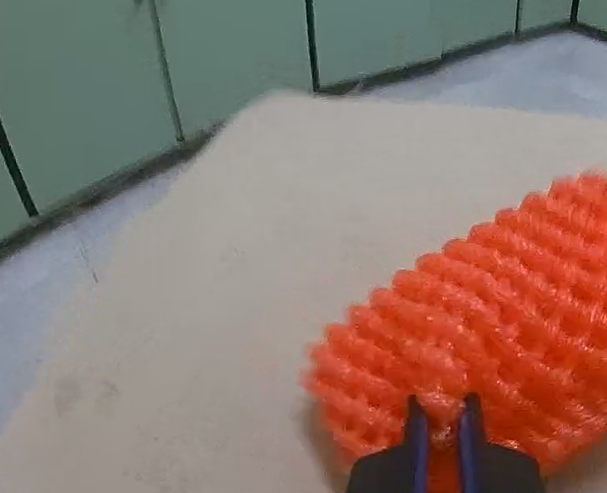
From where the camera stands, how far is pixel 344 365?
0.137 metres

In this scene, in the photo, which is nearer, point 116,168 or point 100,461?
point 100,461

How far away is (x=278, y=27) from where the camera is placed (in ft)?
4.251

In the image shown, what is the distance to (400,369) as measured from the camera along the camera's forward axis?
0.124m

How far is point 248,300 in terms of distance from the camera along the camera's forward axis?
0.688 feet

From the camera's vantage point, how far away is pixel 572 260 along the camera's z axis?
0.410ft

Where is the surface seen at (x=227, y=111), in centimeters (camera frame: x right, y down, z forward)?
(-21.5, -35.6, 135.2)

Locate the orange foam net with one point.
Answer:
(526, 317)

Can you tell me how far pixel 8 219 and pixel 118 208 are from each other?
0.296 metres

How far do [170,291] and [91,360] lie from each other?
4.6 centimetres

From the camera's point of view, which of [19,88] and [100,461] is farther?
[19,88]

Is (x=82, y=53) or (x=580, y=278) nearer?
(x=580, y=278)

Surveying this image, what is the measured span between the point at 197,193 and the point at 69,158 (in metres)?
1.045

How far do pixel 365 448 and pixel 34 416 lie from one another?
14.1 cm

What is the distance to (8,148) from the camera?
41.49 inches

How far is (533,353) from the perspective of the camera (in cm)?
11.4

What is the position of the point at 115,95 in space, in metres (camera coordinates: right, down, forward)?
(-0.471, -0.357, 1.160)

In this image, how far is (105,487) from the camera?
0.154 meters
